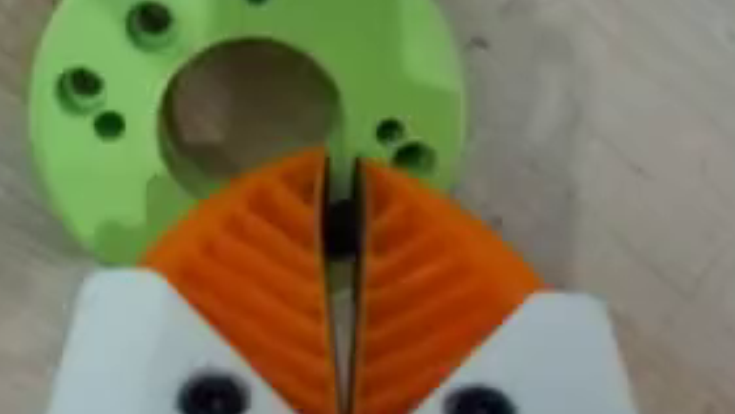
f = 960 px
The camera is 207 mm above the table.
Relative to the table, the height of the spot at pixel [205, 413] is 112 mm.
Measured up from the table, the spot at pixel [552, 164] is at 0 mm.
